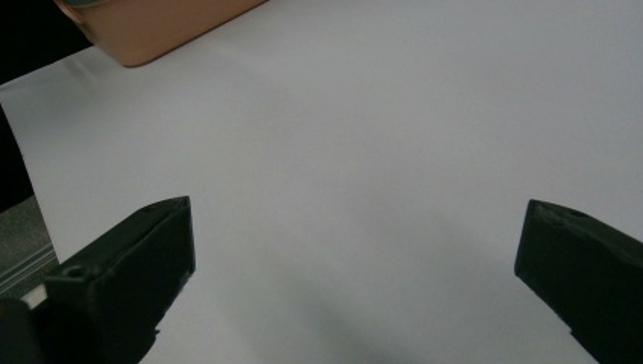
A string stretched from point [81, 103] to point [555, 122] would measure 17.5 inches.
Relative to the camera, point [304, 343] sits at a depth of 6.0 inches.
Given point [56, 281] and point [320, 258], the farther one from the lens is point [320, 258].
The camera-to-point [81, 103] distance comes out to 14.2 inches.
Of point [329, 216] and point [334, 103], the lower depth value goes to point [329, 216].
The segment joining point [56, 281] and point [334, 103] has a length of 9.4 inches.
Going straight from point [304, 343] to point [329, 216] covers 2.8 inches.
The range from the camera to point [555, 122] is 8.4 inches.
